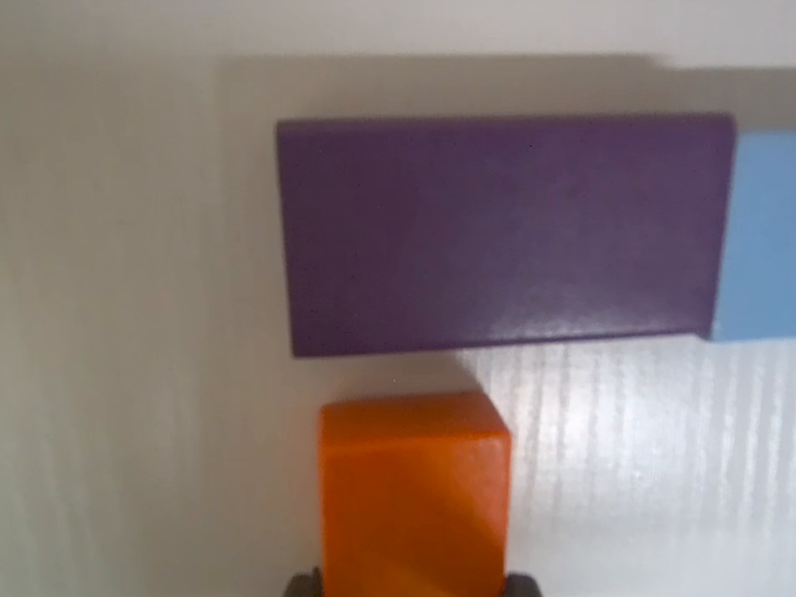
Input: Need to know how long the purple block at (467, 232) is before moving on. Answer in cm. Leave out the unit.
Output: 5.8
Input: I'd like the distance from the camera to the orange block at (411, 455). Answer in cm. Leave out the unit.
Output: 7.9
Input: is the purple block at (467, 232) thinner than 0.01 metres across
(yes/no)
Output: No
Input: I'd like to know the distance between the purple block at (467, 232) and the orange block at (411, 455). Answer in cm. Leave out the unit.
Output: 3.0
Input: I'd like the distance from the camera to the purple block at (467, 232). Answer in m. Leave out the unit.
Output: 0.072
